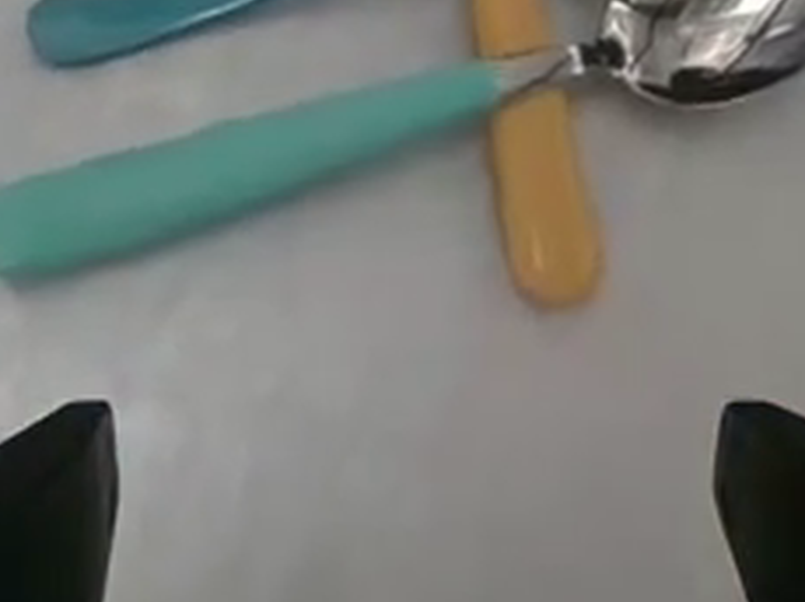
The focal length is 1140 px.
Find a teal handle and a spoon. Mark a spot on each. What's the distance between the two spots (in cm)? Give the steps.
Teal handle: at (113, 208), depth ≈ 23.6 cm
Spoon: at (736, 15), depth ≈ 24.3 cm
Gap in the image plane ≈ 13.9 cm
Depth gap = 24.3 − 23.6 = 0.7 cm
Straight-line distance = √(gap in the image plane² + depth gap²) = √(13.9² + 0.7²) = 13.9 cm
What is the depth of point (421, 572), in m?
0.230
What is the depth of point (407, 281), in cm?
24.8
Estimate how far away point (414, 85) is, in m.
0.243
